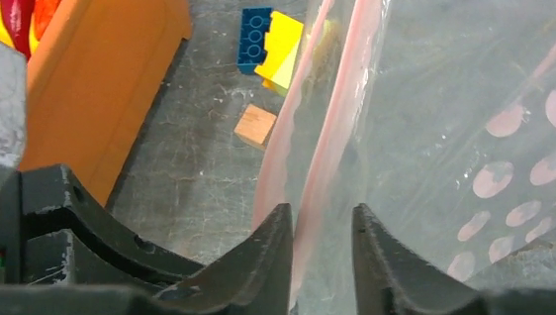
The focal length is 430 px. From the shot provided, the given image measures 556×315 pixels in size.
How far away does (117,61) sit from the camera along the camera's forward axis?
1.155 feet

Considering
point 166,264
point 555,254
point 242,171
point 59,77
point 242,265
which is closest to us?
point 242,265

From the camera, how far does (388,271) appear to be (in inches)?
3.34

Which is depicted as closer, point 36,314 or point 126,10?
point 36,314

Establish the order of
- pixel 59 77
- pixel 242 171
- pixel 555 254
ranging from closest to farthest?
1. pixel 59 77
2. pixel 555 254
3. pixel 242 171

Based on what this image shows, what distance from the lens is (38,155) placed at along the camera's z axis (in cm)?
30.5

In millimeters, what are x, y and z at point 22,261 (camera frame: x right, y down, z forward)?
(-61, 25, 109)

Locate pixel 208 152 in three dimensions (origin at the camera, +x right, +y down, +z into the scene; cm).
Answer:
(-6.5, -0.5, 42.2)

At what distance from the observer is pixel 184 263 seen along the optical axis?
168 millimetres

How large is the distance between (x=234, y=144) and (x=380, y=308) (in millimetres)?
352

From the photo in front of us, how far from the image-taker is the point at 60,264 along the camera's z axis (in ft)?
0.355

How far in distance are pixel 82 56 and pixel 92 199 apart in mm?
202

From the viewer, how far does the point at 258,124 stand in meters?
0.387

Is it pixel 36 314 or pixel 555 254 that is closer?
pixel 36 314

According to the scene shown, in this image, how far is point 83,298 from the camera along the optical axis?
0.036 m

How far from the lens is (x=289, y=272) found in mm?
127

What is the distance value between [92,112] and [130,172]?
10.4cm

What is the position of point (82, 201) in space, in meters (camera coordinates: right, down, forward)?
(-0.058, 0.013, 0.136)

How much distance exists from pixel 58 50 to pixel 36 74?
0.021 meters

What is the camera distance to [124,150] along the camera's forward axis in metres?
0.404

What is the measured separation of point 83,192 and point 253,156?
10.82 inches

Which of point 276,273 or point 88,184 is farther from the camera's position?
point 88,184

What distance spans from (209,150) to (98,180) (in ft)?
0.326
